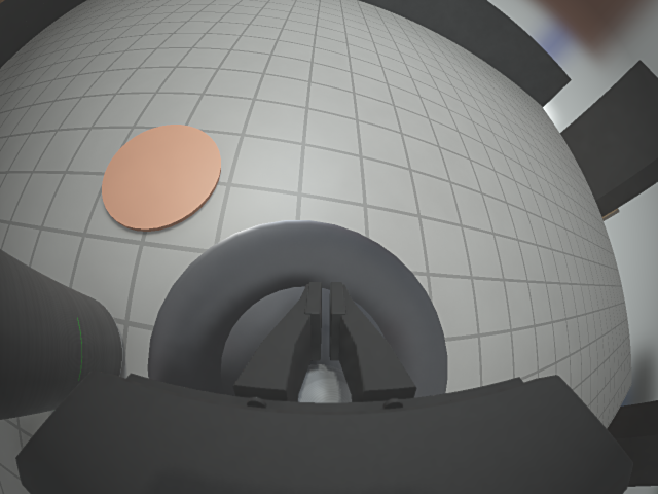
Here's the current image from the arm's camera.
Query: Lining up with the coaster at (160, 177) — what's the left/right and up/down move for the gripper?
Result: Adjust 12.0 centimeters left and 7.2 centimeters up.
Query: Could you work out how far sideways the hand must move to line up with point (435, 204)?
Result: Around 10.4 centimeters right.
Query: so is point (469, 106) left of the tool tip or what
Yes or no?
Result: No
Query: Shift the hand to face point (209, 233): how much over and up or down?
Result: Shift it 7.7 centimeters left and 3.2 centimeters up.
Query: image from the wrist: is it up or down to get on point (469, 106)
Result: Up from the camera's view.
